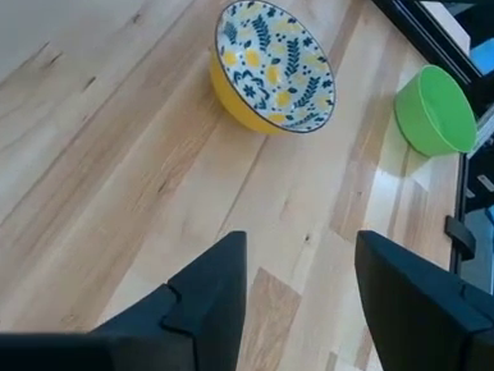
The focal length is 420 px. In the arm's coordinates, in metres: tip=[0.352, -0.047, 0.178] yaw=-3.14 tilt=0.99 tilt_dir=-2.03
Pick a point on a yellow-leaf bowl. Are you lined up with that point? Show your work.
Yellow-leaf bowl: at (270, 69)
Going straight down, the gripper lands at: (110, 337)
Offset right in the image ~ 0.097 m
Offset up in the image ~ 0.240 m
Image right, in the arm's axes = (cos(yaw), sin(yaw)) = (cos(-3.14), sin(-3.14)) = (-1.000, -0.002)
Image up, in the arm's axes = (-sin(yaw), cos(yaw)) = (0.002, -1.000)
Move = offset right * image right + offset up * image up = 0.097 * (-1.000, -0.002) + 0.240 * (0.002, -1.000) = (-0.097, -0.240) m
New position = tip + move = (0.352, -0.047) + (-0.097, -0.240) = (0.255, -0.287) m
Length of the move = sqrt((-0.097)**2 + (-0.240)**2) = 0.259 m
Lined up (within 0.02 m)? 0.259 >= 0.02, so no
